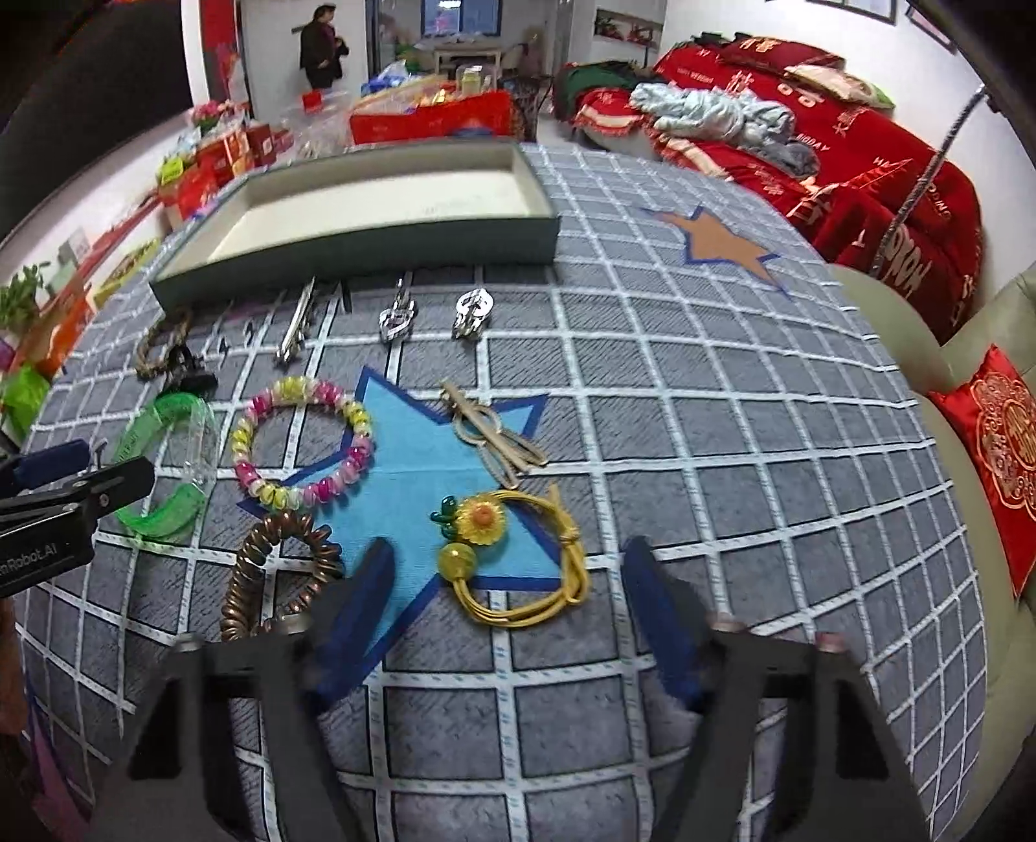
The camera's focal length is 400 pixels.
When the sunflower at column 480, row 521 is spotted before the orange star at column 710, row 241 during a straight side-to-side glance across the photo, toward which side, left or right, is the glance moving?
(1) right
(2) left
1
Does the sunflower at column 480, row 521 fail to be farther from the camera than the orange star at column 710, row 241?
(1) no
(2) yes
2
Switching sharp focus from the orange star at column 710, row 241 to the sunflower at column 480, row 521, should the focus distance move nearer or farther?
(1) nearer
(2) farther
1
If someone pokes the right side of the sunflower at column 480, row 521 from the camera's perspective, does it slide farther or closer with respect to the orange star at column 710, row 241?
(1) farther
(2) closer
1
